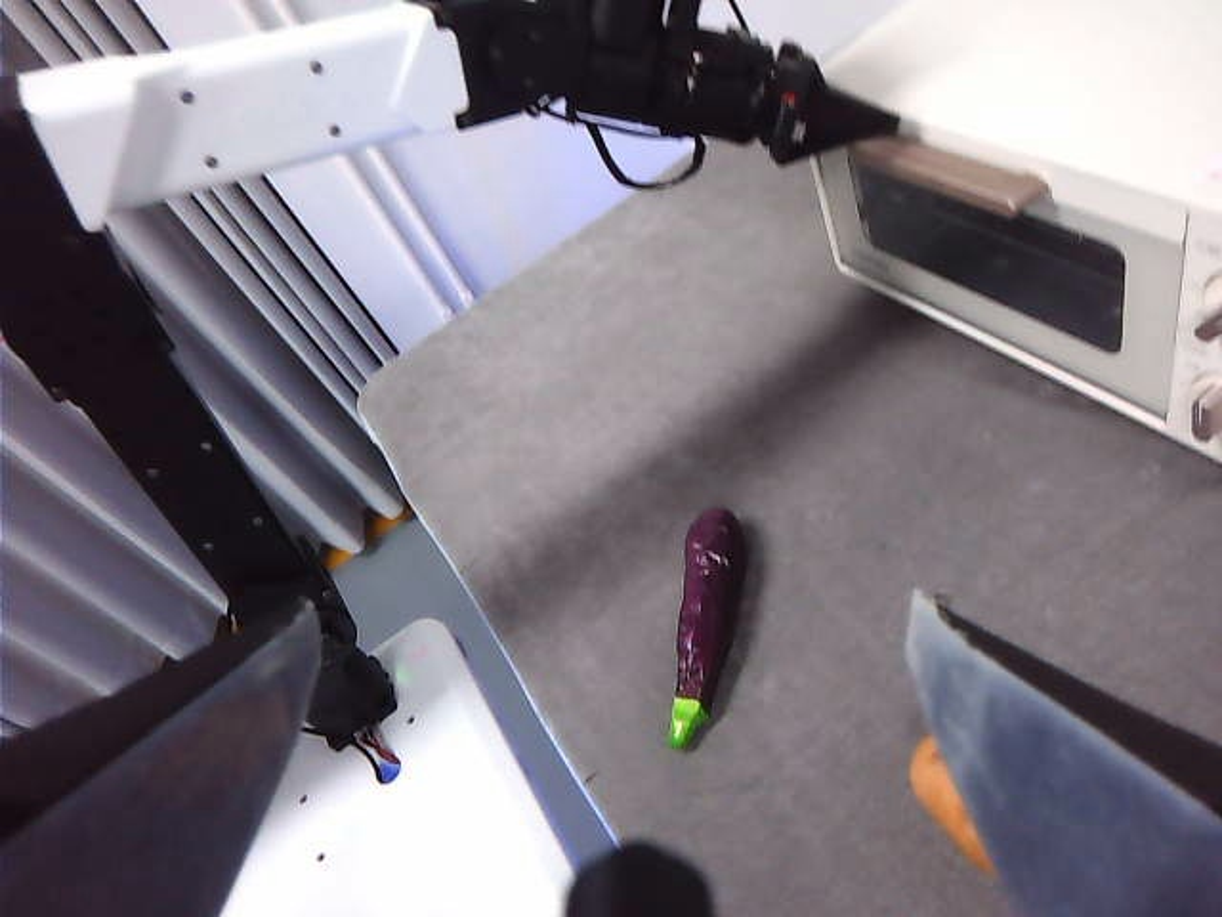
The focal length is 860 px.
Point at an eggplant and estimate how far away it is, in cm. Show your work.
Pixel: (715, 549)
Endpoints: (677, 626), (733, 631)
Apparent size = sqrt((733 - 677)^2 + (631 - 626)^2) = 56 px
Actual size ≈ 3.7 cm
Distance from the camera = focal length * actual size / apparent size = 860 * 3.7 / 56 = 56.8 cm
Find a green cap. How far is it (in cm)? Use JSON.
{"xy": [690, 715], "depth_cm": 9.5}
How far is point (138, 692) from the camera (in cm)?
8.4
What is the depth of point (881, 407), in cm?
66.1
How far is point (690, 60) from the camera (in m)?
0.49
